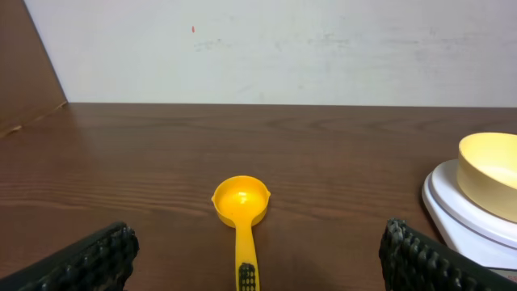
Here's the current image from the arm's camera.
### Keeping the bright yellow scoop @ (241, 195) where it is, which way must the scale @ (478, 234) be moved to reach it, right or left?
left

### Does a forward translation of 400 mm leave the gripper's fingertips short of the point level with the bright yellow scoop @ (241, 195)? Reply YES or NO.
NO

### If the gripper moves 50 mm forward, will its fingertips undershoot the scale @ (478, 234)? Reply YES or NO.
YES

